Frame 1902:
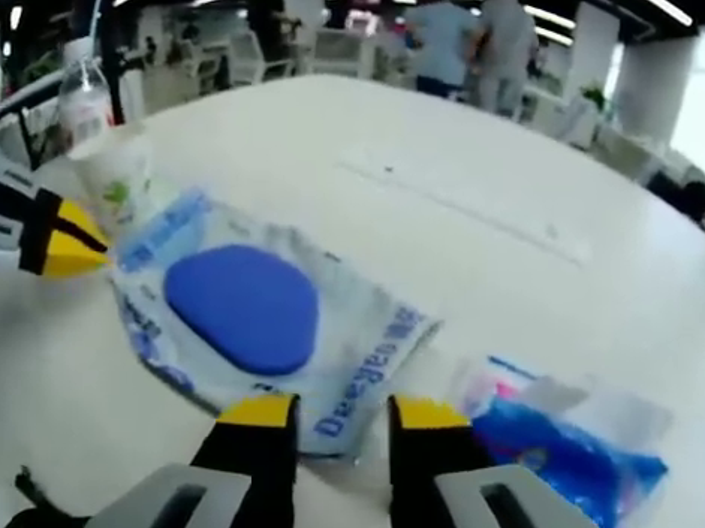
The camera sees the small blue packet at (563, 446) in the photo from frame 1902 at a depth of 9.8 cm.
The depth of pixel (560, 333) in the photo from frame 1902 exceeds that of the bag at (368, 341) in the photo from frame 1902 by 3.3 cm.
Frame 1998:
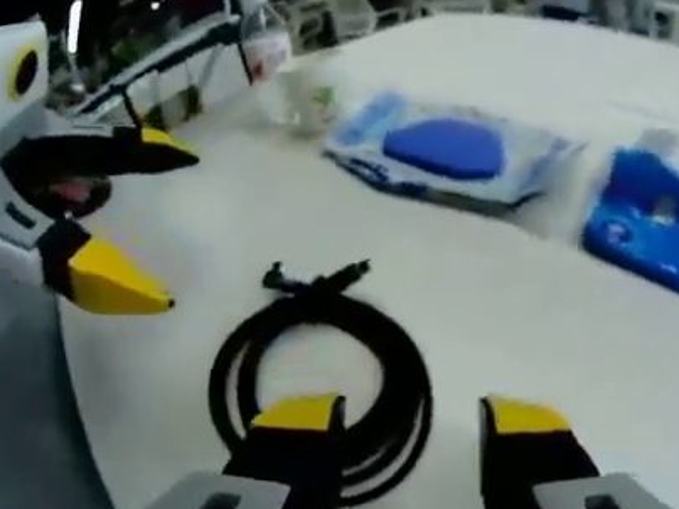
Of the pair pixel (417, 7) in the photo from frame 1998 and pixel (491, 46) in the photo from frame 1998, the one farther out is pixel (417, 7) in the photo from frame 1998.
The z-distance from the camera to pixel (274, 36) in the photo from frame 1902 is 242.9 cm.
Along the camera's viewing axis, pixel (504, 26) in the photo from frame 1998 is 66.5 cm out.
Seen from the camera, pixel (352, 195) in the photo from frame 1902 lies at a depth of 30.0 cm.
